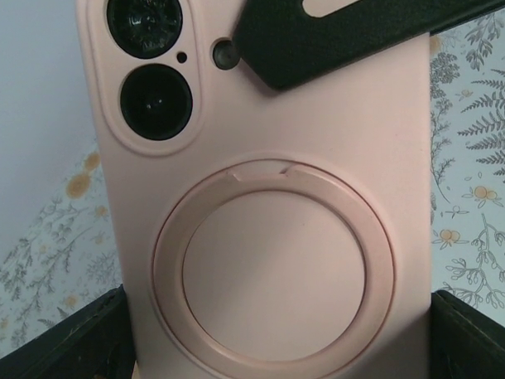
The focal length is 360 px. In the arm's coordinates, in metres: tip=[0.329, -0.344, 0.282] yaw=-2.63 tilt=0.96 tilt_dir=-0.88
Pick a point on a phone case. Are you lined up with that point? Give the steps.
Phone case: pixel (269, 211)
Going straight down, the gripper lands at: (281, 309)
Offset right in the image: about 0.005 m, after correcting for the viewing angle (in raw pixels, the point is left of the landing spot)
Offset up in the image: about 0.017 m
Image right, in the arm's axes = (cos(yaw), sin(yaw)) = (cos(-2.63), sin(-2.63)) = (-0.872, -0.490)
Image up, in the arm's axes = (-sin(yaw), cos(yaw)) = (0.490, -0.872)
Move = offset right * image right + offset up * image up = 0.005 * (-0.872, -0.490) + 0.017 * (0.490, -0.872) = (0.004, -0.017) m
Goal = tip + move = (0.329, -0.344) + (0.004, -0.017) = (0.333, -0.361) m
Length of the move = sqrt(0.004^2 + (-0.017)^2) = 0.017 m
Lined up (within 0.02 m)? 0.017 < 0.02, so yes
